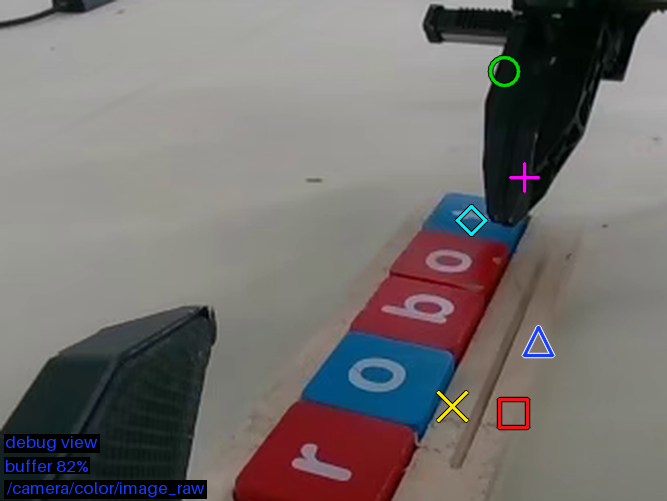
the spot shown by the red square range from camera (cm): 21.2
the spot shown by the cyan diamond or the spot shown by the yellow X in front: spot shown by the yellow X
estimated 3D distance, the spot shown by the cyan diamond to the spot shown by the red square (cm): 9.7
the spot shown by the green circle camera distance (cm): 26.7
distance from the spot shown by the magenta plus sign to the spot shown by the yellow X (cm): 9.2
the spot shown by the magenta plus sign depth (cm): 26.7
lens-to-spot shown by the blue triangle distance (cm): 24.1
